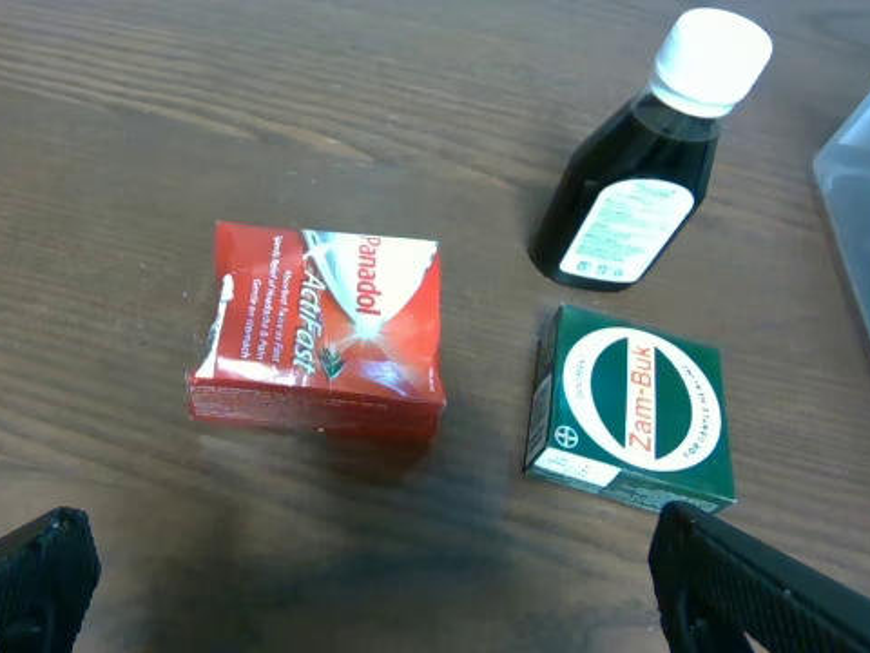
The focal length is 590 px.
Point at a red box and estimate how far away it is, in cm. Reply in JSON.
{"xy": [321, 361], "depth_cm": 19.2}
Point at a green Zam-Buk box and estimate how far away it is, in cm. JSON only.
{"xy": [628, 418], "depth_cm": 19.8}
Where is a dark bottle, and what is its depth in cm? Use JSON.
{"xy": [631, 191], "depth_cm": 21.4}
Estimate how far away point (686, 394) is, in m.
0.205
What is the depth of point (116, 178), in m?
0.272
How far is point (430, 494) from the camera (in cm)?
20.4
